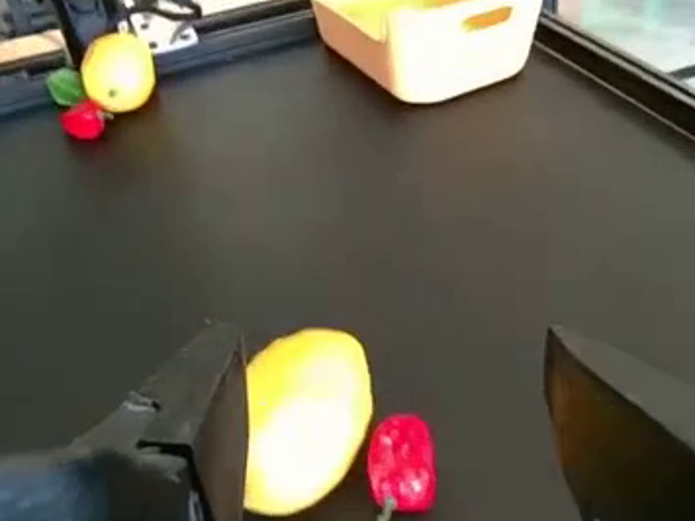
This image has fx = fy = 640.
The estimated depth of the lemon located at (118, 67) from the camera is 50 cm.
A gripper closing on the lemon located at (118, 67) needs an opening of about 6 cm.
